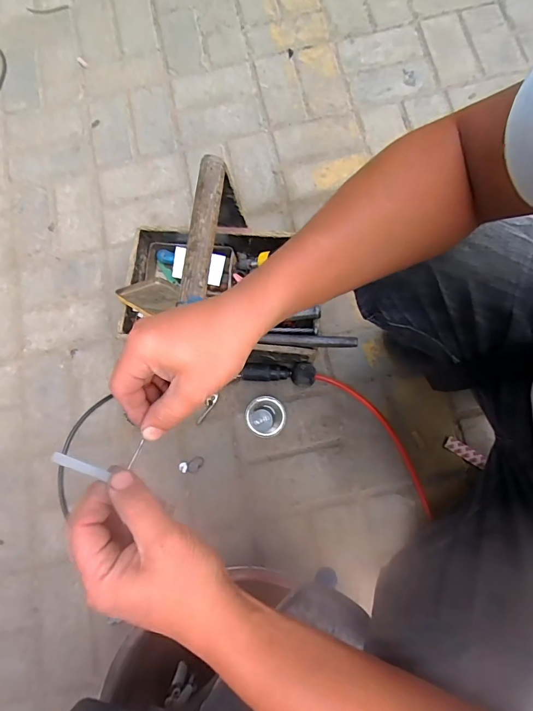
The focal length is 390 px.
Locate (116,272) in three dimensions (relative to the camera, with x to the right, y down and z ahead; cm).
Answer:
(-31.5, -17.4, 81.5)

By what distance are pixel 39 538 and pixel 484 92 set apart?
4.159 ft

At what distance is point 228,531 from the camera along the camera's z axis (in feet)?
2.271

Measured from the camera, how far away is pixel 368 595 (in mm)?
656

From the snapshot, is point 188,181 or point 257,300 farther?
point 188,181

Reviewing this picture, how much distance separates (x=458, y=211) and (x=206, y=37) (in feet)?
3.167

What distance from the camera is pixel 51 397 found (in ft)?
2.527

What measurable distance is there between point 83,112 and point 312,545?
106.5cm

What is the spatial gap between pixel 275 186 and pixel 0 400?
71.9cm

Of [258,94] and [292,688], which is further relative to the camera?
[258,94]

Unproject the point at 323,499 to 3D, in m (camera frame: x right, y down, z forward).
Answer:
(0.103, 0.261, 0.703)

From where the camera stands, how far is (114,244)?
0.836 meters

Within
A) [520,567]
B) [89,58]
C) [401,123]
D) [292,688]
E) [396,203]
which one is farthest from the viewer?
[89,58]

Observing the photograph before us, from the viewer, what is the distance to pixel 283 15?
3.122 ft

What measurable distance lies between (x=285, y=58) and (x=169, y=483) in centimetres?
98.7

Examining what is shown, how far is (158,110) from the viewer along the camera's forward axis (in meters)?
0.909

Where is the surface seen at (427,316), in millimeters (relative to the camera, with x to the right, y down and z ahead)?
(164, -40, 397)

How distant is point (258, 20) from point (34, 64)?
571 millimetres

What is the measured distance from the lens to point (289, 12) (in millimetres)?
950

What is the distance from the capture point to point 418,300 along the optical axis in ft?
1.278

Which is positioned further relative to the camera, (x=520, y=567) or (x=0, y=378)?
(x=0, y=378)

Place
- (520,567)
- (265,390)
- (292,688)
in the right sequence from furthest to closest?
(265,390) → (520,567) → (292,688)

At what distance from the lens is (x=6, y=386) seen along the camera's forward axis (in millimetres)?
780
